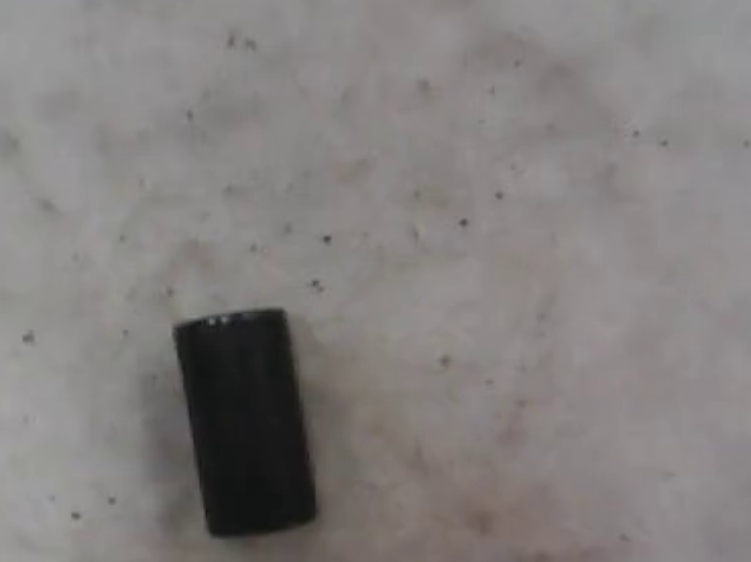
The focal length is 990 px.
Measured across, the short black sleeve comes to 1.7 cm.
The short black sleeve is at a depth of 14.8 cm.
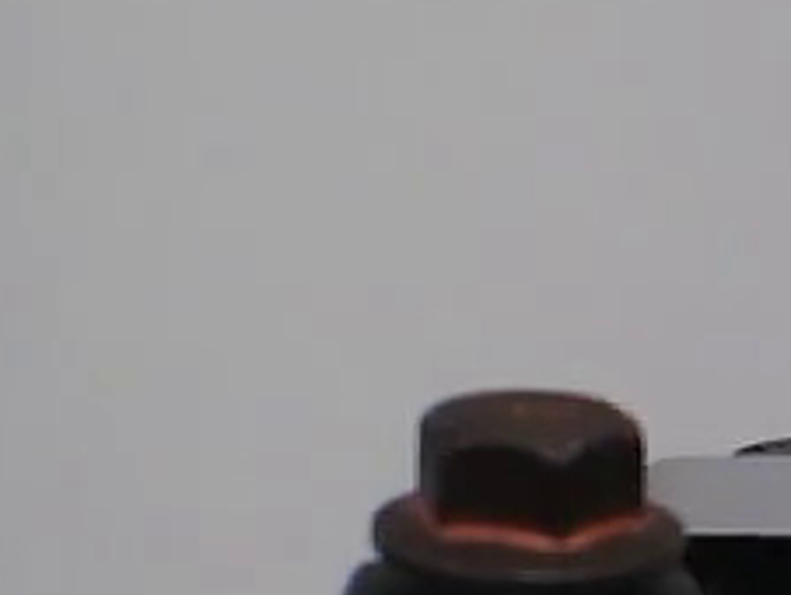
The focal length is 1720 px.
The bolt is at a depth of 10.5 cm.
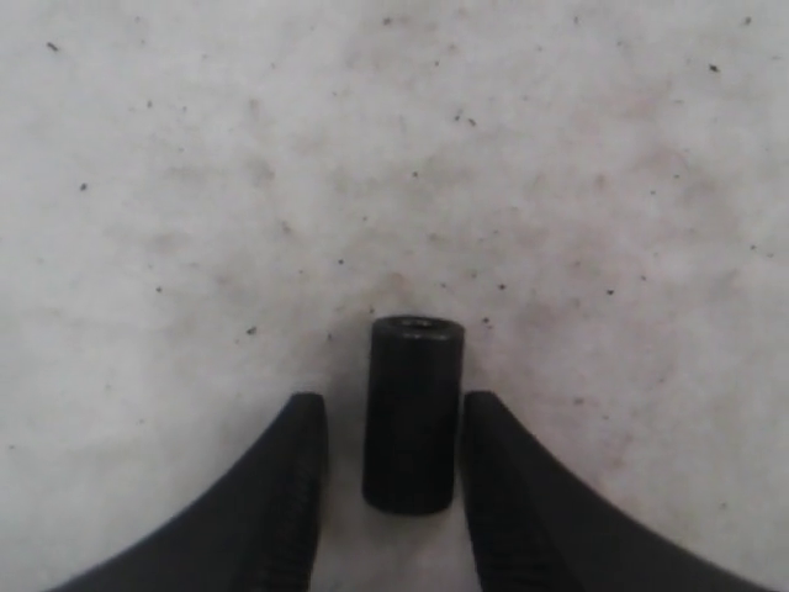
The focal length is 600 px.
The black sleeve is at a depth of 10.9 cm.
